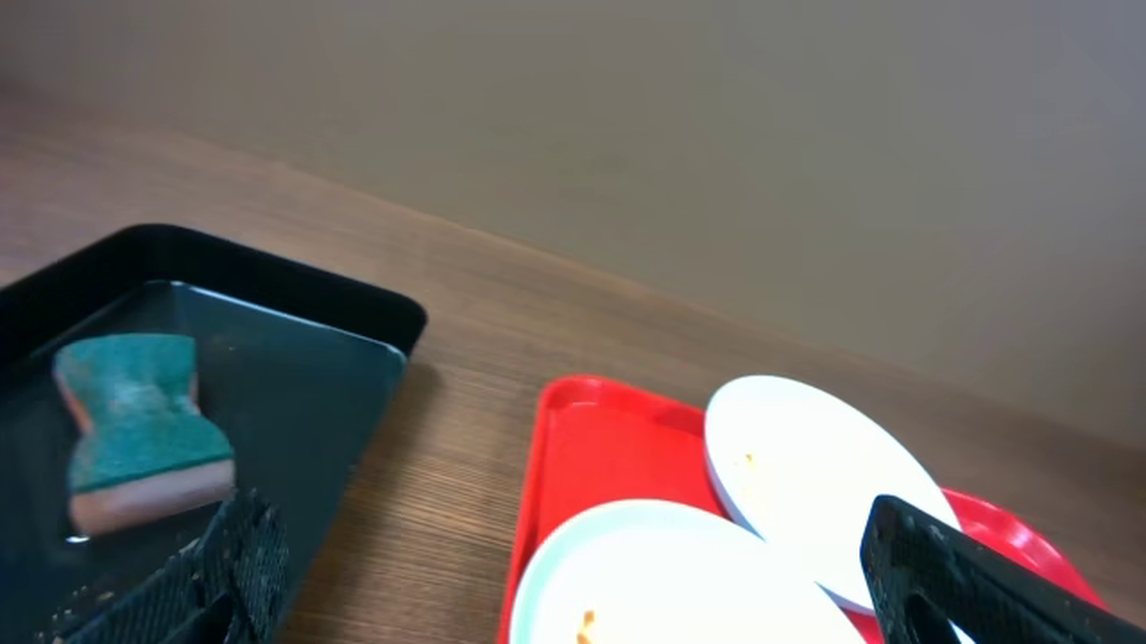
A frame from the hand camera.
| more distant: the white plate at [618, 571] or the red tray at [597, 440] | the red tray |
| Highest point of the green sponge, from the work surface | 0.034 m |
